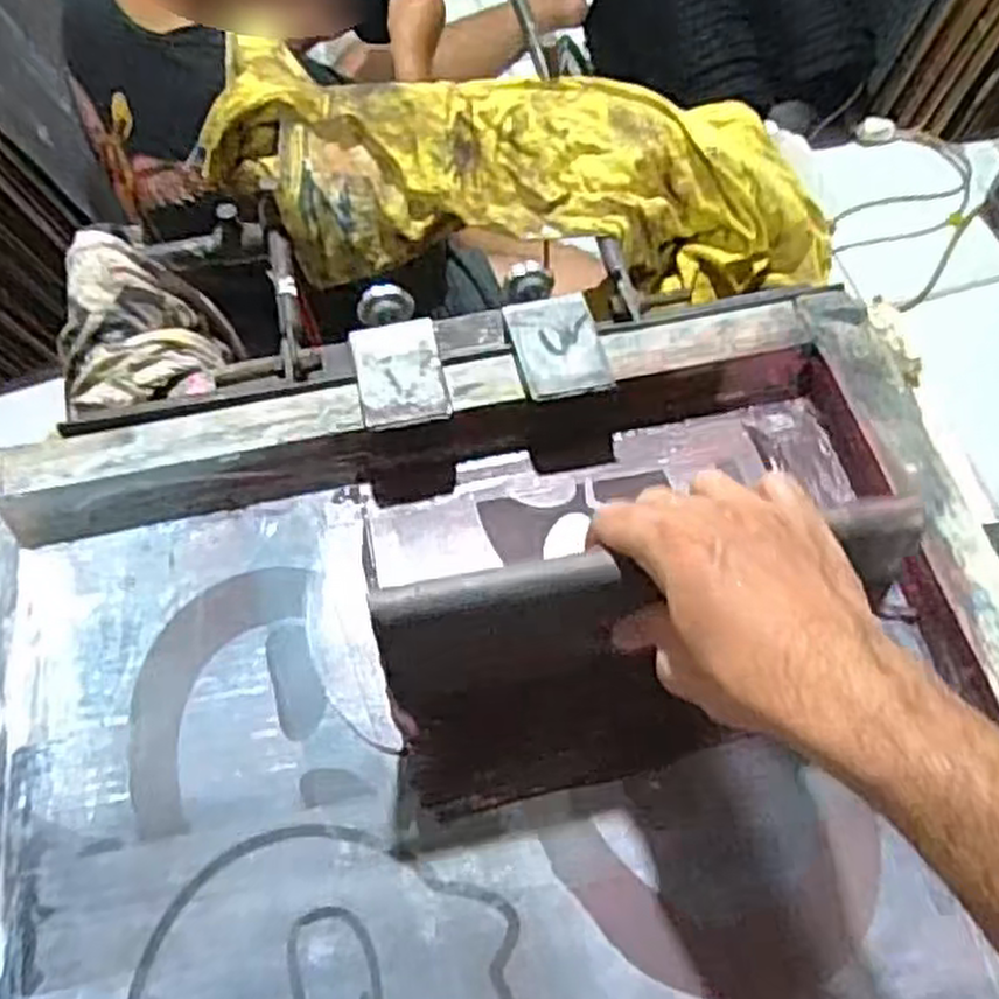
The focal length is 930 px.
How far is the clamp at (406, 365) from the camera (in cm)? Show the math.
Edge pixels: (384, 283), (409, 425)
True size ≈ 8.9 cm
Size in the image = √((409 - 384)² + (425 - 283)²) = 144 px
Distance from the camera = focal length · true size / size in the image = 930 · 8.9 / 144 = 57.5 cm
